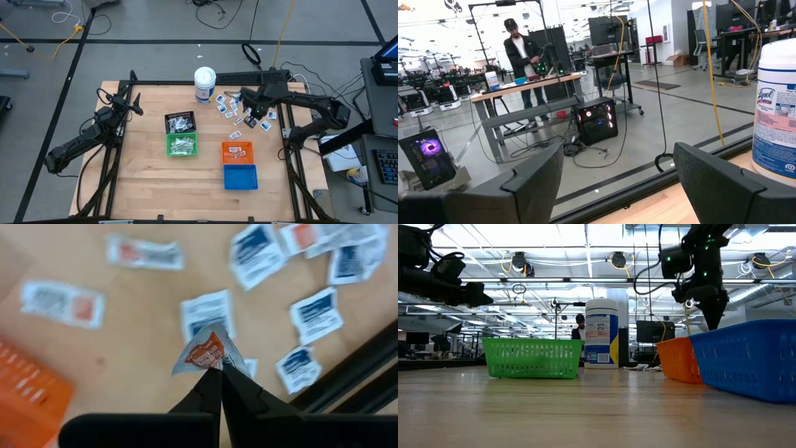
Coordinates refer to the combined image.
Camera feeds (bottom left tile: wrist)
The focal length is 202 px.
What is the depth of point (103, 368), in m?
0.20
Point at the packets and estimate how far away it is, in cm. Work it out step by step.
Pixel: (317, 316)
Edges: (295, 326), (336, 306)
Apparent span = √((336 − 295)² + (326 − 306)²) = 46 px
Physical span ≈ 4.7 cm
Depth = focal length × physical span ÷ apparent span = 202 × 4.7 ÷ 46 = 20.6 cm
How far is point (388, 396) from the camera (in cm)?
24.4
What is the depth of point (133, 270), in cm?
17.4
